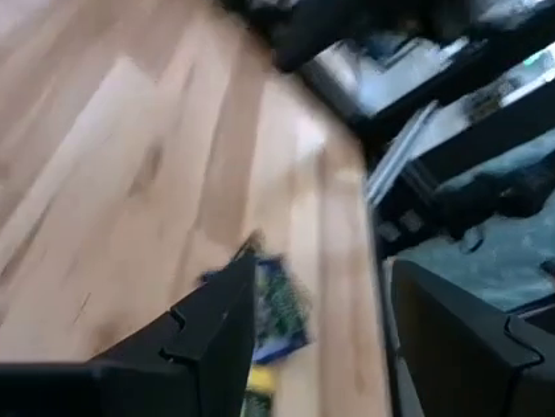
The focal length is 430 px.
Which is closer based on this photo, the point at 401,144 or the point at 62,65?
the point at 62,65

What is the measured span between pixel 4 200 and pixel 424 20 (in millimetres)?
229

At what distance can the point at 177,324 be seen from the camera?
0.069m

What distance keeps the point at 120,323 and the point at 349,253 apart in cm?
26.7

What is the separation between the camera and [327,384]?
31.2 centimetres

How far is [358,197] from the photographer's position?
52.0cm

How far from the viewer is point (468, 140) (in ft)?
7.718

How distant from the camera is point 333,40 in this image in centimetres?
21.1

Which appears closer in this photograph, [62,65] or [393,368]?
[62,65]

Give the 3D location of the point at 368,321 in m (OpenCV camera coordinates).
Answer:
(0.086, 0.106, 0.400)

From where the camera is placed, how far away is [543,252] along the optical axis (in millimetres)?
2015

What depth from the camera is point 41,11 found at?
27.0 cm

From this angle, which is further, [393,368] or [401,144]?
[401,144]

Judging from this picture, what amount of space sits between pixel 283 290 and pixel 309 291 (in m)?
0.055

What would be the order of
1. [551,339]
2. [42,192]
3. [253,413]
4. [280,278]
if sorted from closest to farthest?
[551,339] → [42,192] → [253,413] → [280,278]

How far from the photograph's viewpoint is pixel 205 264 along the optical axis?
27.8 cm

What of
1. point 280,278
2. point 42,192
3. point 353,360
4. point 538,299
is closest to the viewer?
point 42,192

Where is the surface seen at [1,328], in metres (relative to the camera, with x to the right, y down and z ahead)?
(-0.111, 0.049, 0.176)

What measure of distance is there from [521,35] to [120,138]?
0.450 meters

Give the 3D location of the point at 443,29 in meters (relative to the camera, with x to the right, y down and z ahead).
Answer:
(0.091, -0.097, 0.228)

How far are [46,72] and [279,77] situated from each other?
0.964 feet

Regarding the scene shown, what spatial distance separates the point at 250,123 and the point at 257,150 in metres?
0.029

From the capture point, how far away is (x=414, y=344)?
8.9cm
